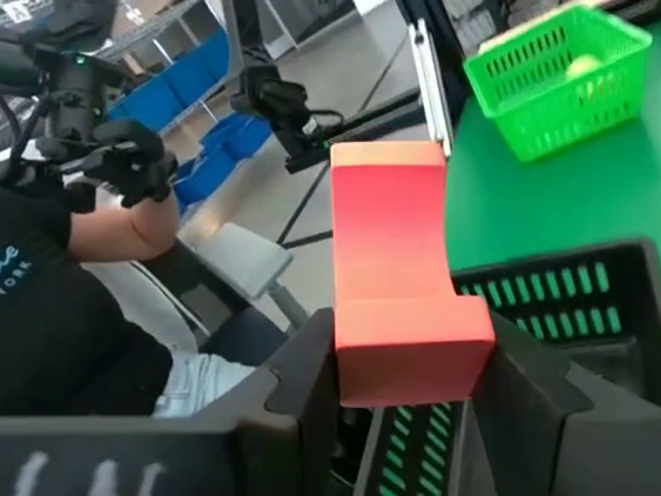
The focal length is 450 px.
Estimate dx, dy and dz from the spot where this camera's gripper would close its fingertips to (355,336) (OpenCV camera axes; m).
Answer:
(-0.011, -0.003, -0.026)

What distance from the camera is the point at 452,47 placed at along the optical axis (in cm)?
46.2

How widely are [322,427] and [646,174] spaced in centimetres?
29.2

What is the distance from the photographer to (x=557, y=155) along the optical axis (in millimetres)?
339

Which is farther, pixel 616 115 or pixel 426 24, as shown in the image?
pixel 426 24

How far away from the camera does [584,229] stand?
27.0 centimetres

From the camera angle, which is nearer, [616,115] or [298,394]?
[298,394]

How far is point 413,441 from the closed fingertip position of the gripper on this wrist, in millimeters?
112

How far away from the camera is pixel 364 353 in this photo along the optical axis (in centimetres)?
8.4

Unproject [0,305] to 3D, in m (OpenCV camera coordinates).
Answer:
(-0.323, 0.056, 0.448)

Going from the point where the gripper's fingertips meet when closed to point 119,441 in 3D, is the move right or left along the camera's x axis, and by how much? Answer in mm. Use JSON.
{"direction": "left", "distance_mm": 32}

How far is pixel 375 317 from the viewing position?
8.5 cm

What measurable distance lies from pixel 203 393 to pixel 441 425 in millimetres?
387

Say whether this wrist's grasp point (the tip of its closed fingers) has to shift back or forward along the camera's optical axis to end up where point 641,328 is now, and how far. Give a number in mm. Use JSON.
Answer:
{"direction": "forward", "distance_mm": 78}

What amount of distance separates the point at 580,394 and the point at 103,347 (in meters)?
0.534

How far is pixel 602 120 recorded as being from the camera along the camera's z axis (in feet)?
1.054

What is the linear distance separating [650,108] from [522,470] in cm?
35.0

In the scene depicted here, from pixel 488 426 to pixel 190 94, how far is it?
2904 millimetres

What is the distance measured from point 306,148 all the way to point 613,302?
0.506 m

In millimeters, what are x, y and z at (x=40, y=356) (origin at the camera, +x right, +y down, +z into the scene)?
(-287, 108, 452)

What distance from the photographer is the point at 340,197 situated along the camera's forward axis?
113 millimetres

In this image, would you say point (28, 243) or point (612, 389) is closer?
point (612, 389)

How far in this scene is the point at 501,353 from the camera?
78mm

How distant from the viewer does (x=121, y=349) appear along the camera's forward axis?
525 mm

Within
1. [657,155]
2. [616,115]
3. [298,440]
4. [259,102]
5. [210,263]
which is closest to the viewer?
[298,440]

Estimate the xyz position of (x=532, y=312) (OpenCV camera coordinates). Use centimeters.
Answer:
(10.0, 3.2, 21.5)

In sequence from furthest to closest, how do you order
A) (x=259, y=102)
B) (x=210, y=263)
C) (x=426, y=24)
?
(x=210, y=263)
(x=259, y=102)
(x=426, y=24)
